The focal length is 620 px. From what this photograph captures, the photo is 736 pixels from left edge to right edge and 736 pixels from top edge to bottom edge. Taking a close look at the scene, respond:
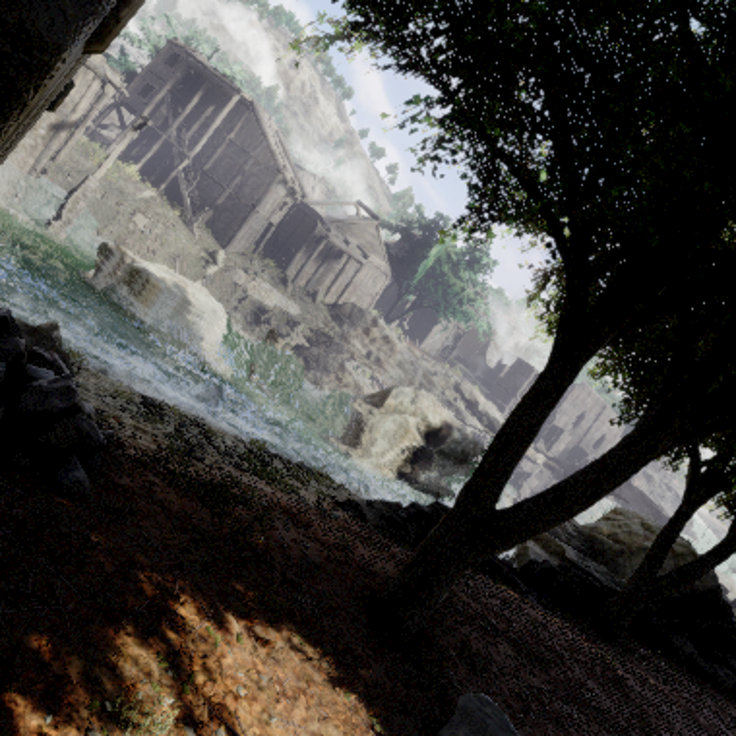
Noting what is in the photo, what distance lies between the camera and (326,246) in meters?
50.2

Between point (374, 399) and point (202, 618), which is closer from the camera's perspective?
point (202, 618)

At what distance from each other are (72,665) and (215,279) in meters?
33.6

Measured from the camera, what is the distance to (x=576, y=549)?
76.3ft

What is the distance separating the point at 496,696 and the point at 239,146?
3959 centimetres

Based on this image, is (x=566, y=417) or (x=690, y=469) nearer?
(x=690, y=469)

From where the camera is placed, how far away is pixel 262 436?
15789 millimetres

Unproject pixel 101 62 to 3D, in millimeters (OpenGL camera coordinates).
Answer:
(-11783, 13450, -25344)

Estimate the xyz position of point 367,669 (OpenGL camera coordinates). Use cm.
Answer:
(-3, -261, -592)

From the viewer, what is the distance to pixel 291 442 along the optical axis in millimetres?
18441

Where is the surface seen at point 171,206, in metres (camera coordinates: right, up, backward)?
(-12.80, 10.56, -38.70)

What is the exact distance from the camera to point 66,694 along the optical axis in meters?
3.60

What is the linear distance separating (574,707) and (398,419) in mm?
18280

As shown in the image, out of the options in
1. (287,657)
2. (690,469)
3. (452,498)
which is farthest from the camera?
(452,498)

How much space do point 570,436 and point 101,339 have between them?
70762mm

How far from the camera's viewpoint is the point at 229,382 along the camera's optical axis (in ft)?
72.2

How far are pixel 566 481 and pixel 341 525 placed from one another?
3671 mm

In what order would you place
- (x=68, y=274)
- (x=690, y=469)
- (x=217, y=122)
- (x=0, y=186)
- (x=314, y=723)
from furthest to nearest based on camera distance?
1. (x=217, y=122)
2. (x=0, y=186)
3. (x=68, y=274)
4. (x=690, y=469)
5. (x=314, y=723)

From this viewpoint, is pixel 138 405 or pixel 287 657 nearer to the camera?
pixel 287 657

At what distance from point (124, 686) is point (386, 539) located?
6976 mm

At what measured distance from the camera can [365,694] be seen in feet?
18.3

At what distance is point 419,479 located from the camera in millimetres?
29447

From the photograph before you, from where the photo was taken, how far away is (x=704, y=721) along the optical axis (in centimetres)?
1286
